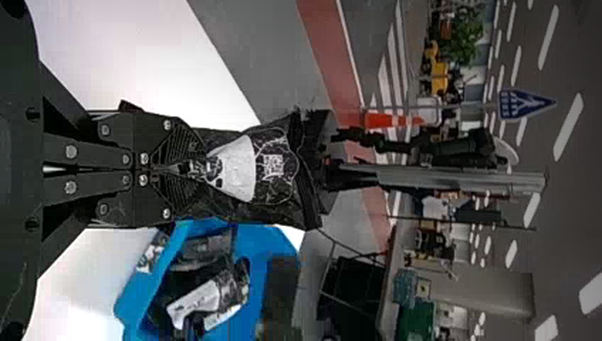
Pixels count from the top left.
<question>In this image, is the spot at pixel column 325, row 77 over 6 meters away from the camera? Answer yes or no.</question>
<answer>no</answer>
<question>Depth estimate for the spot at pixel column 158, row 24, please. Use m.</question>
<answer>0.41 meters</answer>
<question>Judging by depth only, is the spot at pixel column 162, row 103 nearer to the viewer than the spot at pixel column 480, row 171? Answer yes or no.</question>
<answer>yes</answer>
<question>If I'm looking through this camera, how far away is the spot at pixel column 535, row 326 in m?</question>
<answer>5.12 meters</answer>
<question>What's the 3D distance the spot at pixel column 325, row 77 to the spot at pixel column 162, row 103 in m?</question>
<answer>2.63 meters</answer>
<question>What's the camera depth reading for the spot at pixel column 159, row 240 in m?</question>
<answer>0.40 meters</answer>
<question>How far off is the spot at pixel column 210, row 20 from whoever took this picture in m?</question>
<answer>1.54 meters</answer>
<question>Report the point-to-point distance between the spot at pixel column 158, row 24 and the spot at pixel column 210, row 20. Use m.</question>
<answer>1.30 meters</answer>
